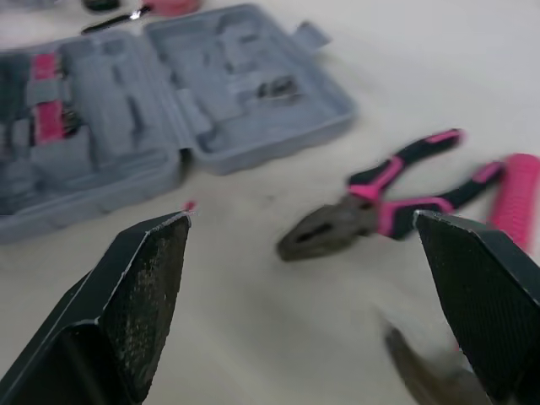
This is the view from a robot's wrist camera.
From where this photo was taken, how far away is the point at 125,60?
=> 27.9 cm
Verify: the point at 114,283 has smaller depth from the camera than the point at 83,177. True or false?
=> True
is the camera less than 12 cm away from the pliers seen at 371,207
True or false?
=> False
What is the distance between the camera and the point at 50,240?
=> 19.1 cm
camera to the point at 56,225 distance pls
=> 19.1 cm
